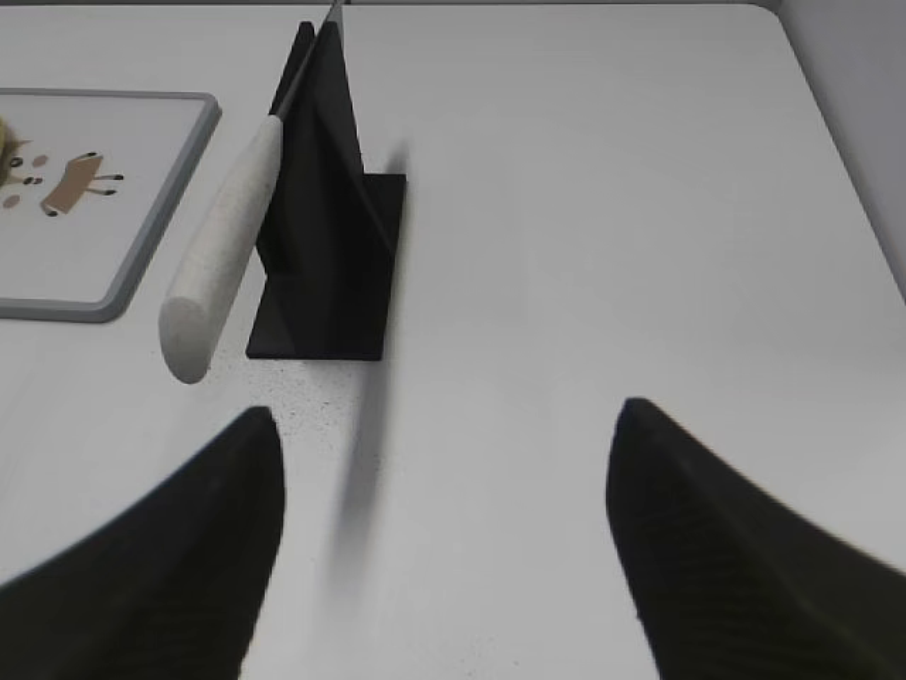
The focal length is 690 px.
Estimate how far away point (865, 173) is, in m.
0.48
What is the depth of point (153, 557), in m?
0.07
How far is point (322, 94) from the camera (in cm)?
36.5
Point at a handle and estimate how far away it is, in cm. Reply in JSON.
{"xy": [222, 238], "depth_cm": 25.2}
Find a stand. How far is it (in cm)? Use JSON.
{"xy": [330, 248], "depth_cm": 39.0}
